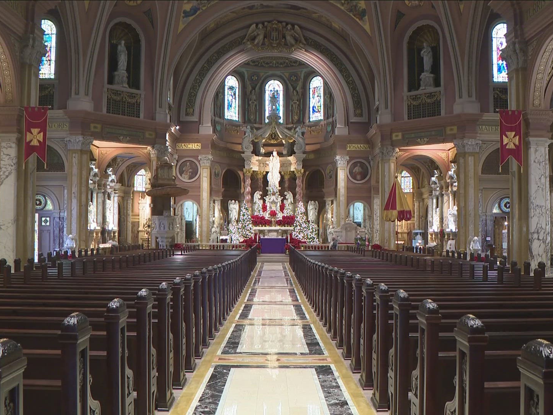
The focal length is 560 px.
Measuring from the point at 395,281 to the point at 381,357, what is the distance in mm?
3170

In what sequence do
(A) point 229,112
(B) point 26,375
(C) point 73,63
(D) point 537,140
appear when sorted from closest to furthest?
(B) point 26,375 < (D) point 537,140 < (C) point 73,63 < (A) point 229,112

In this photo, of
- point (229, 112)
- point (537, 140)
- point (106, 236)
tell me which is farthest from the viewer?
point (229, 112)

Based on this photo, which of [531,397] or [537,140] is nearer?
[531,397]

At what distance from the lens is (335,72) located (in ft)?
99.2

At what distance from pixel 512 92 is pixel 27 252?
532 inches

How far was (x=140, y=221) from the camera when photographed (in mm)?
34513

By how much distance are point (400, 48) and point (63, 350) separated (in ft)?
82.5

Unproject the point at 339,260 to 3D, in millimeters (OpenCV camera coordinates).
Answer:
(1629, 1379, 14635)

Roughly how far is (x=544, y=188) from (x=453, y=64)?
10.2 meters

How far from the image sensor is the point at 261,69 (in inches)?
1413

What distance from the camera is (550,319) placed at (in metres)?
4.25

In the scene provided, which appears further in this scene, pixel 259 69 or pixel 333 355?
pixel 259 69

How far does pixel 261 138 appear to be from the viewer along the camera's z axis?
3435 cm

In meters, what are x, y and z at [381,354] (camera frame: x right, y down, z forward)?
(0.90, 1.25, 4.81)

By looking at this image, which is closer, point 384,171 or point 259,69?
point 384,171

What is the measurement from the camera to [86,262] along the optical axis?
1016cm

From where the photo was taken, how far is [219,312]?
30.5ft

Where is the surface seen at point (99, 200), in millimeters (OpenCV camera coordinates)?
(-8313, -335, 26637)

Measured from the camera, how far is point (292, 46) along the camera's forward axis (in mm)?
29728

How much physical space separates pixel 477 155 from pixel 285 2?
11.2 m

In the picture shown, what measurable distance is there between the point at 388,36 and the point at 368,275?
60.9ft

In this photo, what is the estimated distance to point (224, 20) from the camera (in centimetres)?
2885
